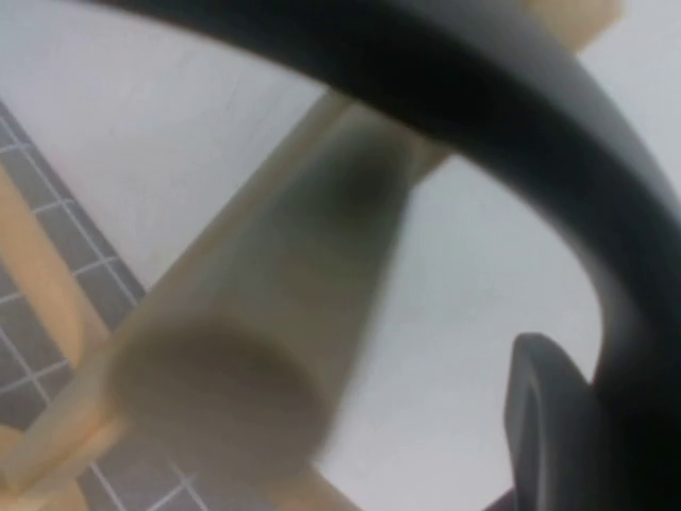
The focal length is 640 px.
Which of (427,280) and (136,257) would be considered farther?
(136,257)

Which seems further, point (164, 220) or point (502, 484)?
point (164, 220)

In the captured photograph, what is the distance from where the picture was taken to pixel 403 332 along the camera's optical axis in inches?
14.69

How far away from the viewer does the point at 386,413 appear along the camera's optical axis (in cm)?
39.2

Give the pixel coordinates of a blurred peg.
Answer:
(276, 320)

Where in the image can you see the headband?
(480, 96)

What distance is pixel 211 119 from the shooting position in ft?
1.307

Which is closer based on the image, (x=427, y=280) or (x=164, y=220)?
(x=427, y=280)

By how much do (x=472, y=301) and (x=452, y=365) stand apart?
0.041 m

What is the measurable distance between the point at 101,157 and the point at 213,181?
9.3 centimetres

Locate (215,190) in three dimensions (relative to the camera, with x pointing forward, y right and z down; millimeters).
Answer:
(410, -74, -46)

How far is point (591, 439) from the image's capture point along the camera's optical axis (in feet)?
0.264

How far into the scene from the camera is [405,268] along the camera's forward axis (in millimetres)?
359

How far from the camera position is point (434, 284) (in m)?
0.356

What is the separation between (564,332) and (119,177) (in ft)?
0.996

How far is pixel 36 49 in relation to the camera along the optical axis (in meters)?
0.437

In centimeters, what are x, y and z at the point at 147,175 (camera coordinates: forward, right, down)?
(43.4, -12.4, -5.9)

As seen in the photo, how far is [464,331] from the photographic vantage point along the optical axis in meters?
0.357

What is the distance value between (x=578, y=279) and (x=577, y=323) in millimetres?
23
